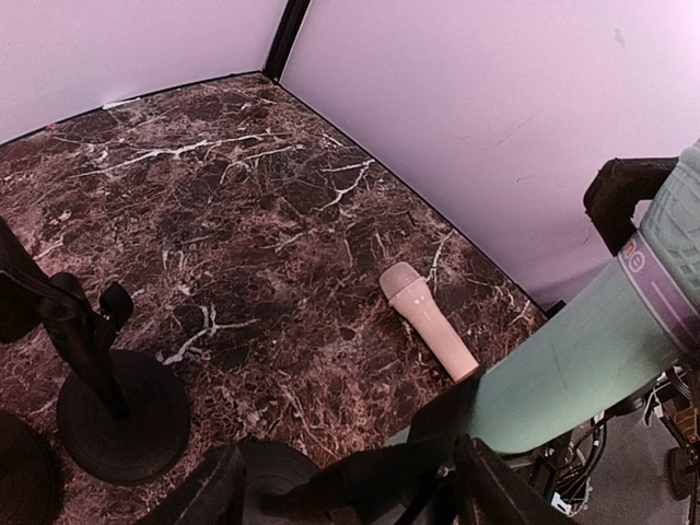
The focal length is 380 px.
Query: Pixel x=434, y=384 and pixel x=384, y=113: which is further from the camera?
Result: pixel x=384, y=113
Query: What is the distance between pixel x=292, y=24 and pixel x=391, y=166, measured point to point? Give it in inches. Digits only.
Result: 13.6
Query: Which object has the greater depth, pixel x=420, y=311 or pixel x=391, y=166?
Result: pixel x=391, y=166
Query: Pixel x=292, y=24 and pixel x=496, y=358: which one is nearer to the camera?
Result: pixel x=496, y=358
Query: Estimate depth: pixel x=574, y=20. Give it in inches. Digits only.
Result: 14.8
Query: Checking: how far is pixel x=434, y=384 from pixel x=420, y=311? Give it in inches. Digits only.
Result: 3.2
